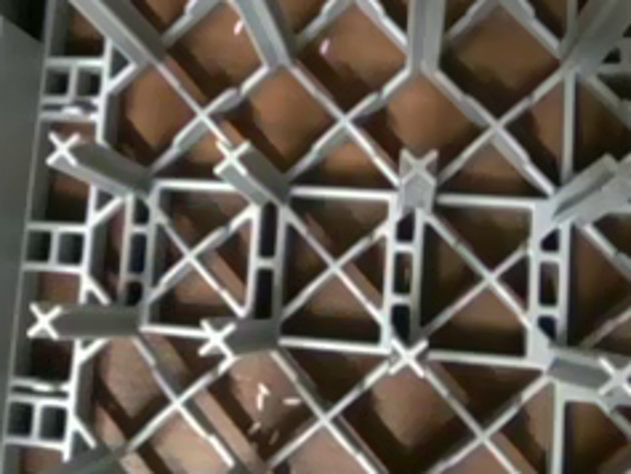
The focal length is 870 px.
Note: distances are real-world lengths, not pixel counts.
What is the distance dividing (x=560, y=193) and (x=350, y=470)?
0.124 m

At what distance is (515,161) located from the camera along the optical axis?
0.316 meters

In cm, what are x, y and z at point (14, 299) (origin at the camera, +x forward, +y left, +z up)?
(32.5, 11.7, -2.4)

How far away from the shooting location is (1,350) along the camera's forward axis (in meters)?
0.319

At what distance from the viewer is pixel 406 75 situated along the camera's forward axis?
32.1cm

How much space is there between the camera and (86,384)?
1.080 feet

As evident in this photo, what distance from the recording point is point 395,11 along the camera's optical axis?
0.333 m

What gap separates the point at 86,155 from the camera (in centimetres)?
26.2

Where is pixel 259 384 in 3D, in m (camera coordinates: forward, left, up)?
(0.329, 0.022, -0.055)

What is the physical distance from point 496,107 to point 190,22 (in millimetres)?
121

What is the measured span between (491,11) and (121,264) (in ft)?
0.555

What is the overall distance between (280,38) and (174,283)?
10.1cm

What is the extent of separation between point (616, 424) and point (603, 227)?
0.220 ft

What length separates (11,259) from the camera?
0.323m

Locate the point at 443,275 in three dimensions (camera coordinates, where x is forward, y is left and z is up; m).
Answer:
(0.322, -0.045, -0.014)

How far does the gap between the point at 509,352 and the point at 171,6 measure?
0.187 meters

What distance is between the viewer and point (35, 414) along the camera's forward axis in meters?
0.324

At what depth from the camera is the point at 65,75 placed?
0.344 metres
